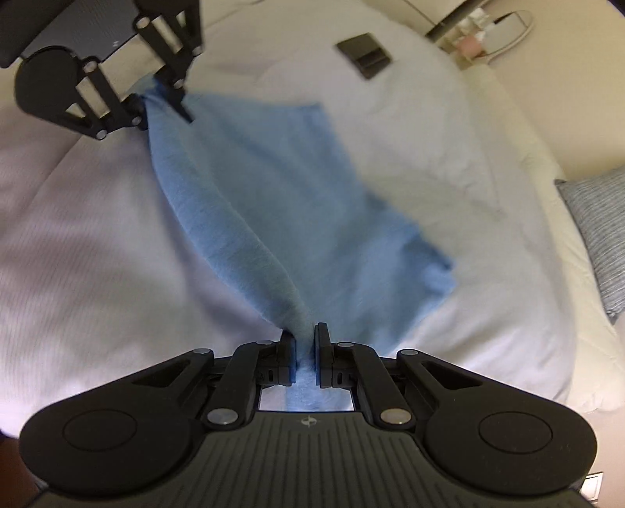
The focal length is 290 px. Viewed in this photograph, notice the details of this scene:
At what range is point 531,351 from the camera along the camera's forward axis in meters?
0.27

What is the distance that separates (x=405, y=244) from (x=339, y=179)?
86 mm

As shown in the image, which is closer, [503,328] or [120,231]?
[120,231]

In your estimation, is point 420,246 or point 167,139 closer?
point 167,139

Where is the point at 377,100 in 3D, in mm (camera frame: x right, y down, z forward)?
(101, -241, 366)

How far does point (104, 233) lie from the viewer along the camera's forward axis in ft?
0.49

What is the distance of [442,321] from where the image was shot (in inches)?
9.61

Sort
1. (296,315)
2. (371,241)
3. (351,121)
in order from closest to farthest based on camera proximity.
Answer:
(296,315) → (371,241) → (351,121)

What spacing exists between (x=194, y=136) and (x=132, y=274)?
0.397 ft

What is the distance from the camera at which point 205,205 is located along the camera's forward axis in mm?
153

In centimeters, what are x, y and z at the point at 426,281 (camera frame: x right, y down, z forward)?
(10.8, 1.2, 25.2)

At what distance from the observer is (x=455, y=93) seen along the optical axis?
524 millimetres

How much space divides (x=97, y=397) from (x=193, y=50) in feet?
0.64

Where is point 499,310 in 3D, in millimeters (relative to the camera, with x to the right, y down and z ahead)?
(204, 45, 264)

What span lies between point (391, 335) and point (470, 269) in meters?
0.13

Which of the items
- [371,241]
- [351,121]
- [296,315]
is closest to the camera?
[296,315]

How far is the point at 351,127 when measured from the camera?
0.34 m

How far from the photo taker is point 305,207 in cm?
23.7

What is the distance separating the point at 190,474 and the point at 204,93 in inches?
11.32

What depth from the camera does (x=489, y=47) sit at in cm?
95.4

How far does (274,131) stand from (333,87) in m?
0.16

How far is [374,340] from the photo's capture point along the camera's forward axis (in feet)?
0.70

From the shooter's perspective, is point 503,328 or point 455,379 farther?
point 503,328
